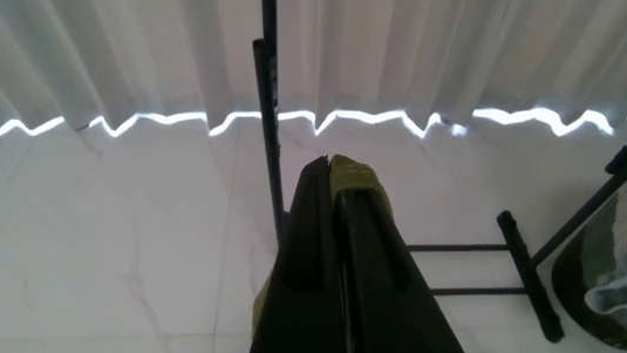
depth of the point at [444, 276]
[meters]
=> 1.13 metres
What is the depth value of the point at [80, 53], in meters?
=> 1.22 metres
How far does the camera sit from the point at [392, 142], in meters?
=> 1.48 metres
I'd like to know which is nearer the camera: the point at [144, 85] or the point at [8, 347].
=> the point at [8, 347]
Report the point-to-point distance between the point at [481, 263] and the point at [80, 53]. [meters]
=> 1.44 metres
